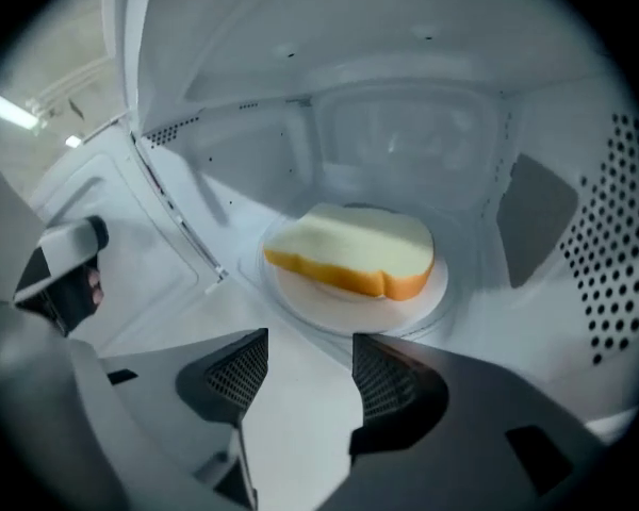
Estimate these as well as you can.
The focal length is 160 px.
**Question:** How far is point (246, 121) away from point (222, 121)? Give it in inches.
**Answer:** 1.4in

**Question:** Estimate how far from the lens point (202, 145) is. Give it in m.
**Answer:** 0.131m

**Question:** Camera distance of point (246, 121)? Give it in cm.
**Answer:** 15.9cm

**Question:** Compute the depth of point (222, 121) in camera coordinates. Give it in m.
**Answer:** 0.135m

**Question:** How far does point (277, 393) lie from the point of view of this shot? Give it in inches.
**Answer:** 5.2in

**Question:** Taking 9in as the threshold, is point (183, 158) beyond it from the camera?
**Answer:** no

